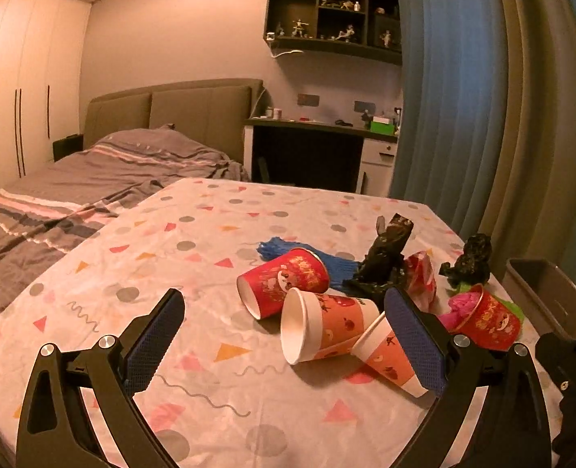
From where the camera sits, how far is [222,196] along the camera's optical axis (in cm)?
59.2

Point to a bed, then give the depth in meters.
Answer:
(97,174), 1.114 meters

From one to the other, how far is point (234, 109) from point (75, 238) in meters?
1.414

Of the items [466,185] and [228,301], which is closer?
[228,301]

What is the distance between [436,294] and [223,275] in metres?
0.310

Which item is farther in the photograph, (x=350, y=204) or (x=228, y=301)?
(x=350, y=204)

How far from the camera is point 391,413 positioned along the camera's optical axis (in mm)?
162

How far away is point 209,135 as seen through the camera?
1622 millimetres

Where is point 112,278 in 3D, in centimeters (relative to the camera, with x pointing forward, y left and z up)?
(27.9, 24.4, -6.5)

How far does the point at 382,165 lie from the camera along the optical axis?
1.374m

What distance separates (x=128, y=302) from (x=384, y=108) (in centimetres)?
207.4

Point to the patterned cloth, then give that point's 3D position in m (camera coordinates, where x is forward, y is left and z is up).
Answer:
(190, 271), at (0.323, 0.135, -0.053)

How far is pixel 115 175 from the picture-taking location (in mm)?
1114

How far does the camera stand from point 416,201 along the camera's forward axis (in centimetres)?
104.3

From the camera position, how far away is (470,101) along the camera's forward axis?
55.8 cm

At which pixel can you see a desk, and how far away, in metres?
[311,153], 1.608 metres

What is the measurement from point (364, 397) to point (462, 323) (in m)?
0.137

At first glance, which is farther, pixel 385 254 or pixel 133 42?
pixel 133 42

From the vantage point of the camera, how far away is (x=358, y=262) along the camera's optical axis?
35.7cm

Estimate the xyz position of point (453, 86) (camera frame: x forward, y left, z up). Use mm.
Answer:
(652, -633, 545)
